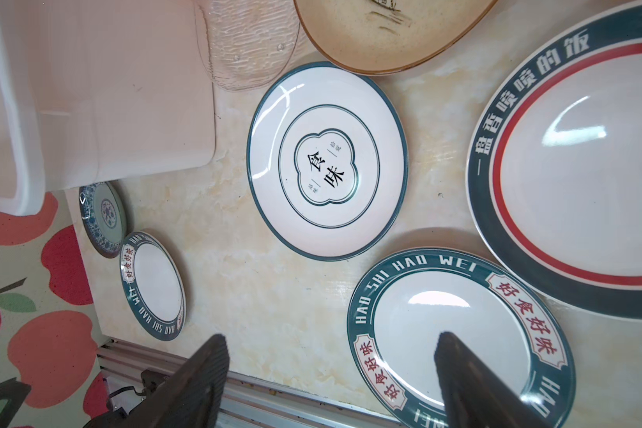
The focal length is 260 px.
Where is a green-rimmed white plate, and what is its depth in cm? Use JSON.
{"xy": [427, 292], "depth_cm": 24.2}
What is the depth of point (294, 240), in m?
0.294
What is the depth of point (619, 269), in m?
0.178
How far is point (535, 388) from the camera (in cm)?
21.0
